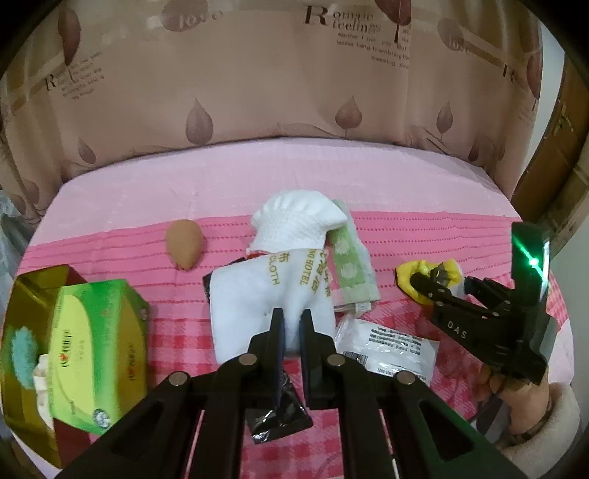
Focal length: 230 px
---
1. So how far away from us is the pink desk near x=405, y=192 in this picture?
33.2 cm.
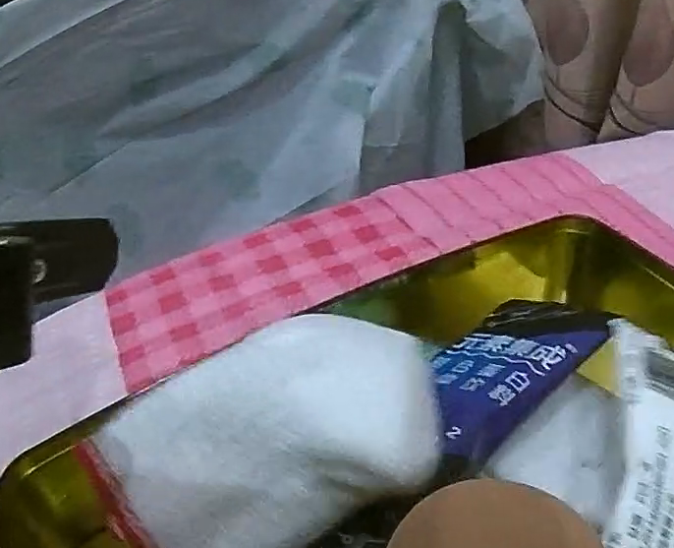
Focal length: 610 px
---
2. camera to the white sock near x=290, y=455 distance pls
12.6 cm.
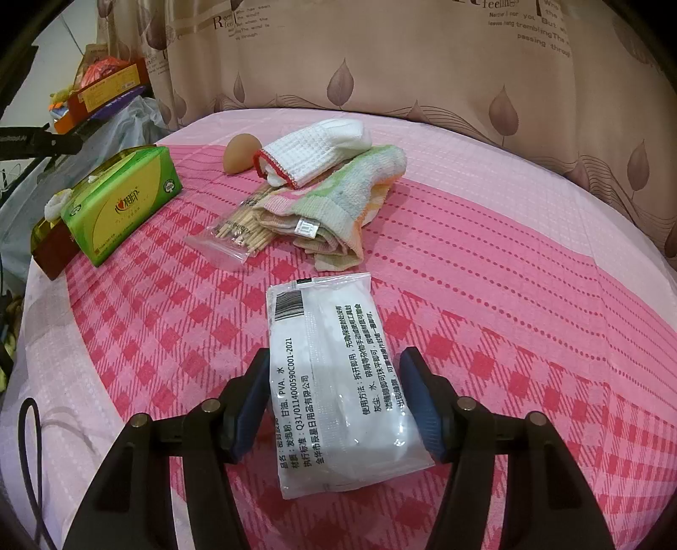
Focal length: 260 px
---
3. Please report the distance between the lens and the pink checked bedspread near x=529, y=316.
13.1 cm.
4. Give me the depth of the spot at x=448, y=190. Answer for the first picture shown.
35.6 cm.
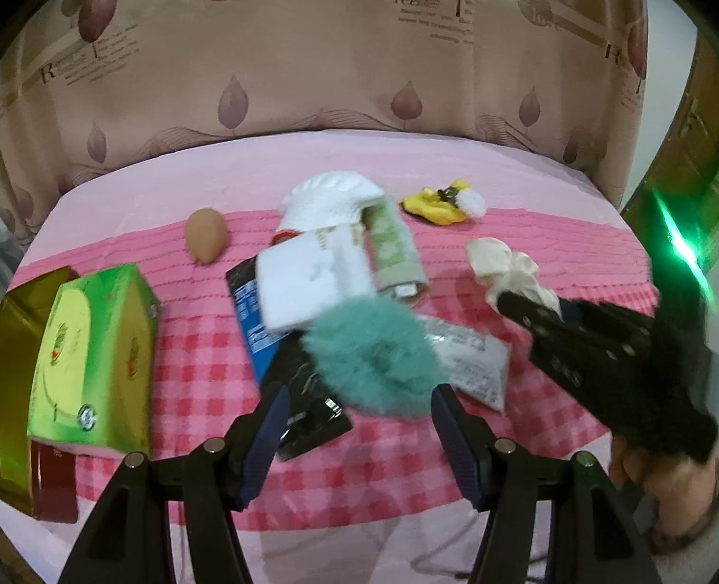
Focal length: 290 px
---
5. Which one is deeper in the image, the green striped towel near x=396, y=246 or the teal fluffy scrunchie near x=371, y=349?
The green striped towel.
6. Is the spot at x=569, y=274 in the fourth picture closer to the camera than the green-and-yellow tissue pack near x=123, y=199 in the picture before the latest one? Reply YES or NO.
NO.
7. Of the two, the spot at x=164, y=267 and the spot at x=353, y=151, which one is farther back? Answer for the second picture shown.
The spot at x=353, y=151.
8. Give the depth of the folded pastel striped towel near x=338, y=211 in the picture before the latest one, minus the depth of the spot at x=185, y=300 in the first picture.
-7.2 cm.
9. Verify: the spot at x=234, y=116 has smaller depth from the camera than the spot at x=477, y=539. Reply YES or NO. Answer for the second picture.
NO.
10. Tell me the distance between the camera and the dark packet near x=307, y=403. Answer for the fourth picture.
15.9 cm.
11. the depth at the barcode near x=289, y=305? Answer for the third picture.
12.1 cm.
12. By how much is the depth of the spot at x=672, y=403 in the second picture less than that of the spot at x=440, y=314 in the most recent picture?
8.7 cm.
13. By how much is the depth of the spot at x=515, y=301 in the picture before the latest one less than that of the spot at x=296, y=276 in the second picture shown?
15.7 cm.
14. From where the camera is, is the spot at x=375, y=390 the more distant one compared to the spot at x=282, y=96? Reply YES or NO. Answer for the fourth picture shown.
NO.
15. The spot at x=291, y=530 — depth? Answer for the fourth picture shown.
12.7 cm.
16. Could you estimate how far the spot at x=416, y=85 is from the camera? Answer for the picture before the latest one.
30.7 cm.
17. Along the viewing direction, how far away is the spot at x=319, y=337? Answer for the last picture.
15.8 cm.
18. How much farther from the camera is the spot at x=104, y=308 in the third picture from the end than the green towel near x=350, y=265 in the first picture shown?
10.9 cm.
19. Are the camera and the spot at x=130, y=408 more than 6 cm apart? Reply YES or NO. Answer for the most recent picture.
YES.
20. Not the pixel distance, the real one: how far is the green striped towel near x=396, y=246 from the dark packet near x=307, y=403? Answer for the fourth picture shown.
12.5 cm.
